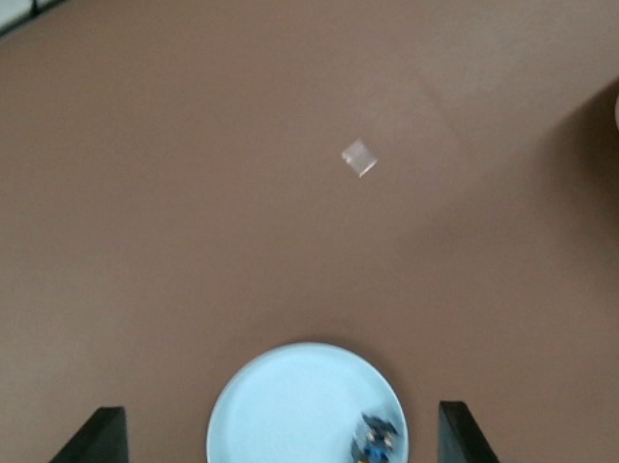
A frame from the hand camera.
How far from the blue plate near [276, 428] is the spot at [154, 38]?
approximately 0.392m
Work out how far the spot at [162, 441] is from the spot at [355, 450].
approximately 0.180m
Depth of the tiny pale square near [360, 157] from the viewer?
approximately 0.516m
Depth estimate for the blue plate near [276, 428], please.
approximately 0.501m
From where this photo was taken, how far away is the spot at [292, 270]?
approximately 0.510m
